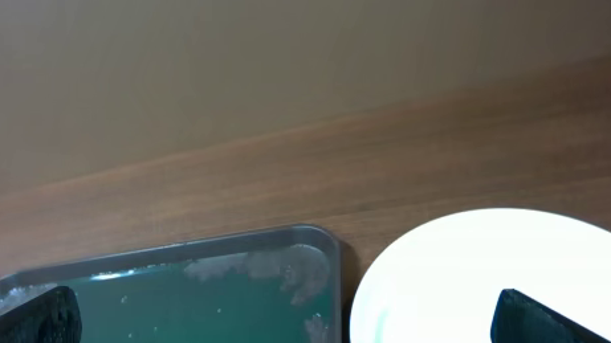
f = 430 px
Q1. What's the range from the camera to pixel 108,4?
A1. 55.0 centimetres

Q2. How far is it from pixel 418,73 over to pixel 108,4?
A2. 42.8 centimetres

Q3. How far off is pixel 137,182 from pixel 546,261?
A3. 52.3 centimetres

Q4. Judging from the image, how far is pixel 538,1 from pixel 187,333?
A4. 54.8 centimetres

